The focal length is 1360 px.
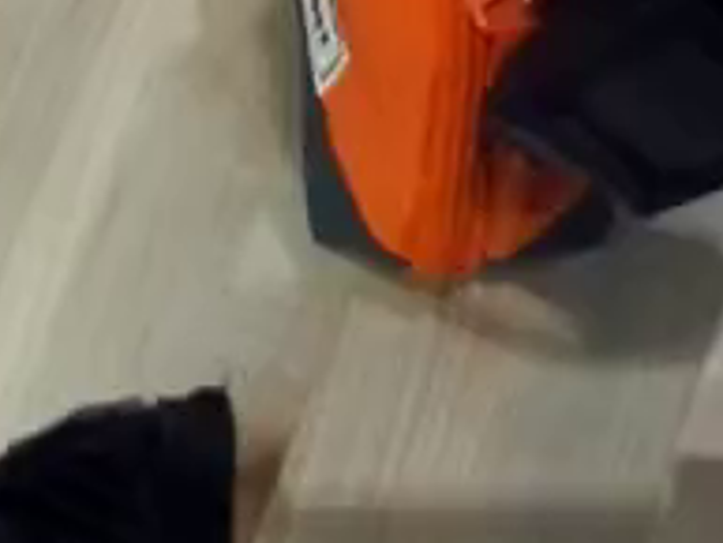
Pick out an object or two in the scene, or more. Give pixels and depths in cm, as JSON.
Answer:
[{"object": "orange pencil pouch", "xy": [432, 13], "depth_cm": 28.2}]

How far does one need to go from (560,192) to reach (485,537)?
0.090 metres

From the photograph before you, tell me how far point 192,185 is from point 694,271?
134 mm

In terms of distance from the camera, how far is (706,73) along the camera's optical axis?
0.215 meters

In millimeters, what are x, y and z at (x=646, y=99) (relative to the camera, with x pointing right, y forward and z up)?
(45, 226, 28)

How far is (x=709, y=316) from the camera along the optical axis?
1.180 ft

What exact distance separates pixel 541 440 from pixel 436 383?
1.18 inches

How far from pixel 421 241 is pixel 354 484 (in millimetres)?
71

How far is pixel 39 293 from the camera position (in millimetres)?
365

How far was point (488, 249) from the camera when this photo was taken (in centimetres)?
32.0

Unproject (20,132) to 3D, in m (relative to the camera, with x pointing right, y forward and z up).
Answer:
(-0.096, 0.378, 0.039)

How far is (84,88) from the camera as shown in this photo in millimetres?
380

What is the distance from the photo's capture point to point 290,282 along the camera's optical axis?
0.364 m

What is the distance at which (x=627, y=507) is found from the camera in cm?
34.8

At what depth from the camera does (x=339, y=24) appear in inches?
12.71
